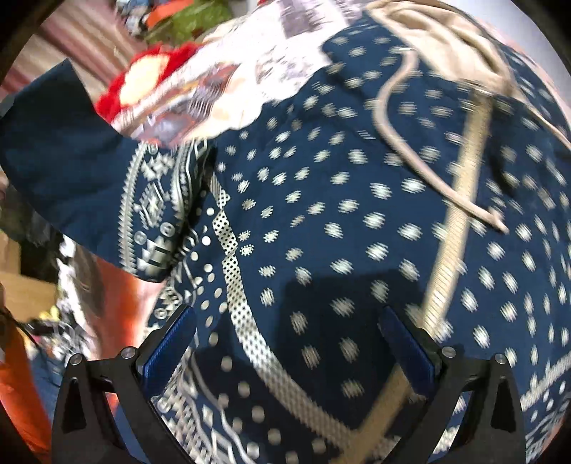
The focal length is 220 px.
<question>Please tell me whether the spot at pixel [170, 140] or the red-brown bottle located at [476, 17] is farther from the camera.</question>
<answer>There isn't a red-brown bottle in this view.</answer>
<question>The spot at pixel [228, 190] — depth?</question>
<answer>~178 millimetres</answer>
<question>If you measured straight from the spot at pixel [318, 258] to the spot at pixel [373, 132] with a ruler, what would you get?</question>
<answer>~93 millimetres</answer>
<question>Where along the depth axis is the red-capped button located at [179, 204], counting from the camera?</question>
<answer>I can't see the red-capped button here.</answer>
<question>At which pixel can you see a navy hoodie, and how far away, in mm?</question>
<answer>[339, 200], 135 millimetres</answer>
